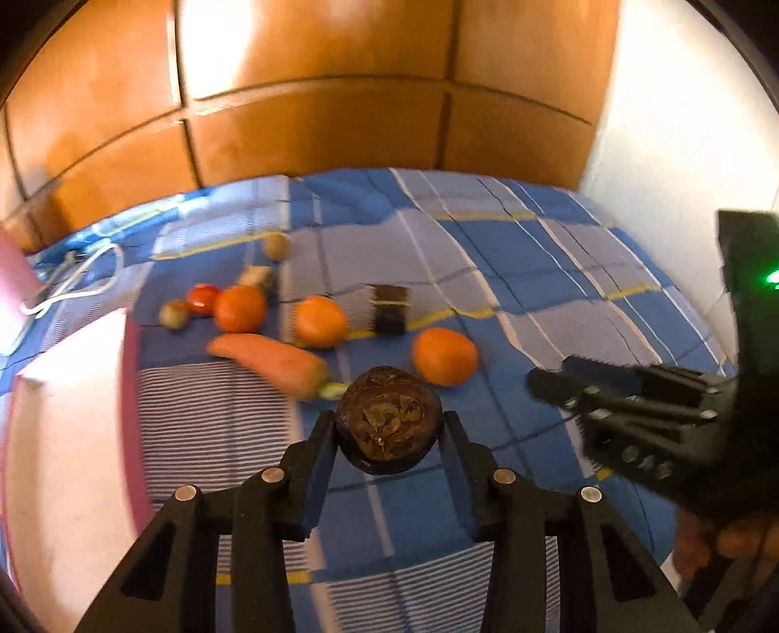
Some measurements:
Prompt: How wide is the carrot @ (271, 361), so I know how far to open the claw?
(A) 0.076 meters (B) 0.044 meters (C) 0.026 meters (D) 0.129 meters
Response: (C)

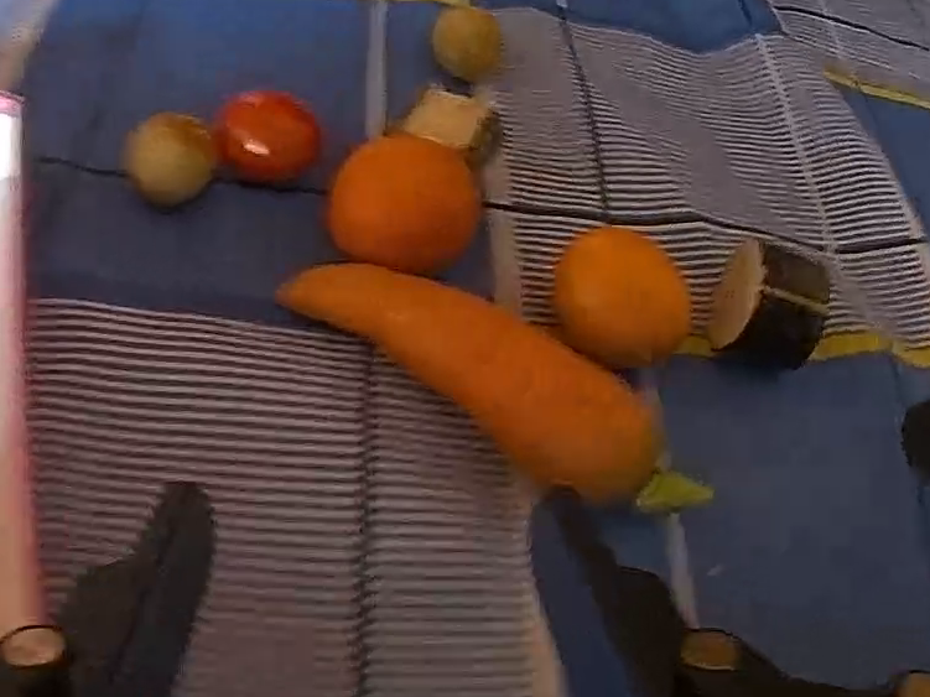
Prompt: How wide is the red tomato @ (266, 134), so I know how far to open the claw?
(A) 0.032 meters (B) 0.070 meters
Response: (A)

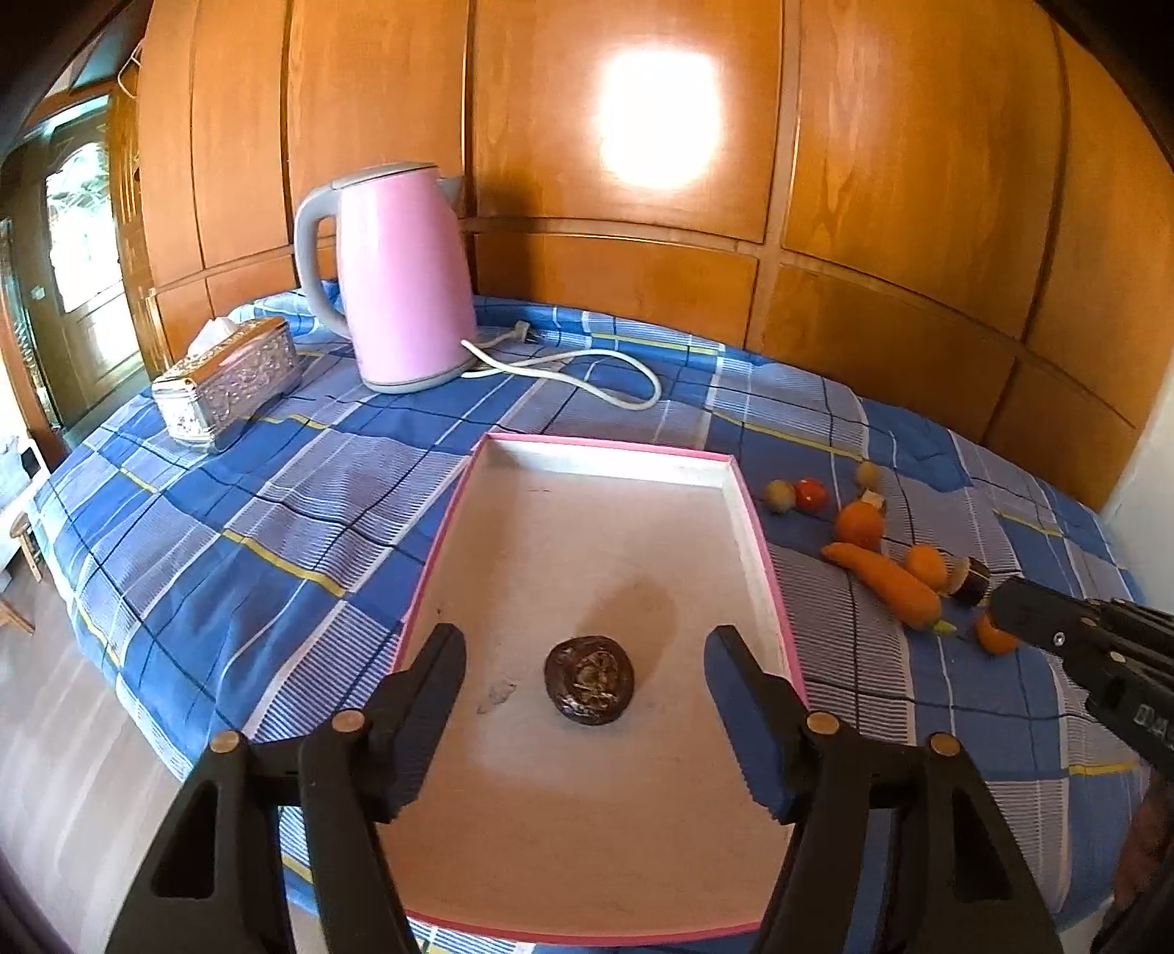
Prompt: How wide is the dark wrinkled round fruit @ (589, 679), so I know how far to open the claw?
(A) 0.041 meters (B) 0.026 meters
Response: (A)

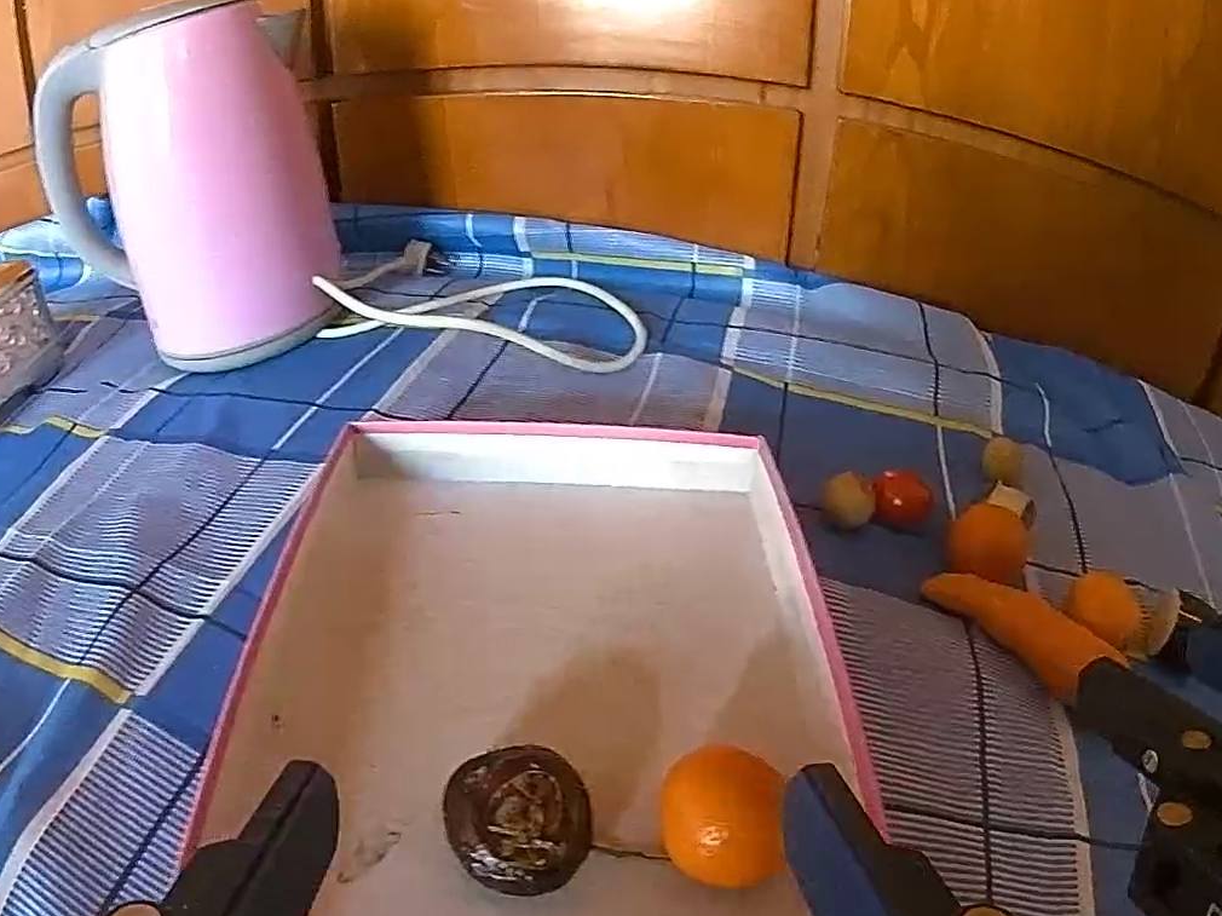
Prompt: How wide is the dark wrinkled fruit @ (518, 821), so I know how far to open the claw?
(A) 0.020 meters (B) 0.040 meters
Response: (B)

